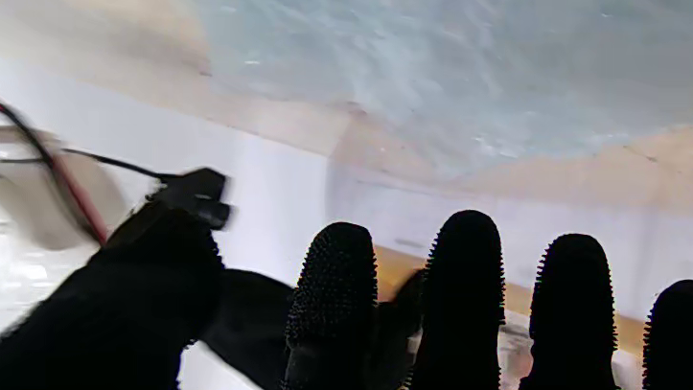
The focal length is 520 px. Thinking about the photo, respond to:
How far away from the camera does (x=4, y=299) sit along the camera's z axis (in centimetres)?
33.5

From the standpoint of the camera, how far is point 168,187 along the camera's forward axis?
1.095ft

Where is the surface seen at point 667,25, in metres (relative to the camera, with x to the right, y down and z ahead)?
(0.105, -0.056, 0.164)

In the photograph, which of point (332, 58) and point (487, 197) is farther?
point (487, 197)

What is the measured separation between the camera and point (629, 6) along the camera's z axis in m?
0.161

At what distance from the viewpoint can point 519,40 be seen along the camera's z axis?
21.2cm

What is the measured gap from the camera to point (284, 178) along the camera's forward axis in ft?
3.915

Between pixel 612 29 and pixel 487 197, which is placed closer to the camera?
pixel 612 29

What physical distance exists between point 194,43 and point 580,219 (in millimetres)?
503

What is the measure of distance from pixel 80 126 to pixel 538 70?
1009 mm

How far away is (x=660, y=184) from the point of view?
0.420m

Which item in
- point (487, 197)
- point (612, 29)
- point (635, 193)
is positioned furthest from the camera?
point (487, 197)

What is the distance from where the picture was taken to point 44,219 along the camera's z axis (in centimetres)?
32.2

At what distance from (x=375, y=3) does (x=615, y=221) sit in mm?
505

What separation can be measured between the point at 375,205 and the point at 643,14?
95.9 cm

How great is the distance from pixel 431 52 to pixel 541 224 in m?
0.542

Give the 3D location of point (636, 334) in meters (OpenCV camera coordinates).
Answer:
(0.331, 0.158, 0.542)

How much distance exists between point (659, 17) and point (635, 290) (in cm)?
48.9

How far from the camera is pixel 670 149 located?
0.308 meters

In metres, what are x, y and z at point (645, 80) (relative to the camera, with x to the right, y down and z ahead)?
(0.126, -0.049, 0.210)

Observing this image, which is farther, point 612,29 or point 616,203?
point 616,203

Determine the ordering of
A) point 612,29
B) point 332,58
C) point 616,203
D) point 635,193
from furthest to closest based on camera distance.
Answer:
point 616,203
point 635,193
point 332,58
point 612,29

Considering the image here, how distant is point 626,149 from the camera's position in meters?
0.340
